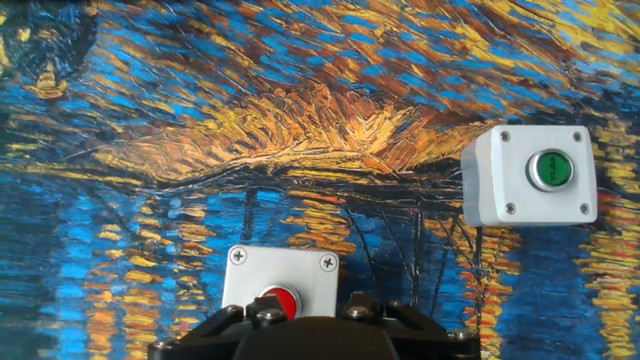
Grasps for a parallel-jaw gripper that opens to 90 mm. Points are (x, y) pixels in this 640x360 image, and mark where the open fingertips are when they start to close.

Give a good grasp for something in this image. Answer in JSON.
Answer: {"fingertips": [[517, 120], [544, 235]]}

